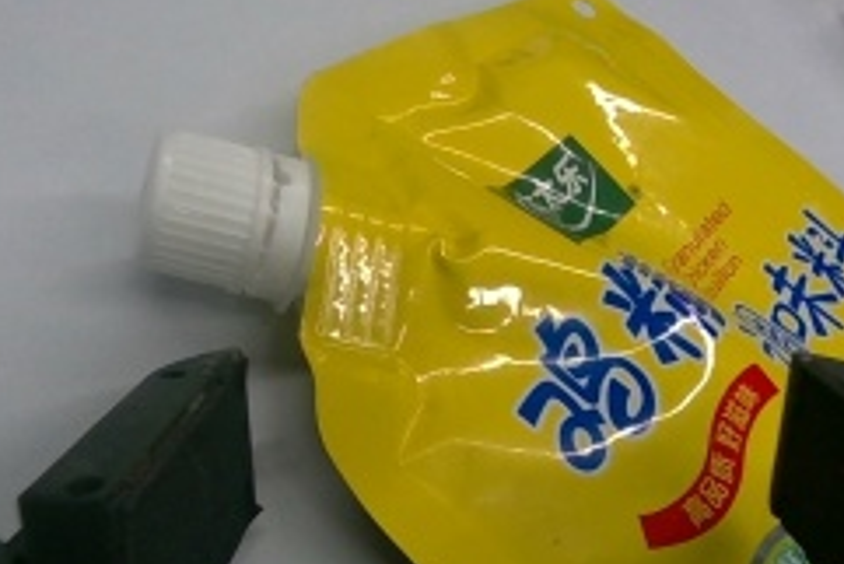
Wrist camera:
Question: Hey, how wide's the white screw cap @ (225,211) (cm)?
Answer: 2.2cm

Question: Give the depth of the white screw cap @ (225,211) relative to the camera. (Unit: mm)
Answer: 102mm

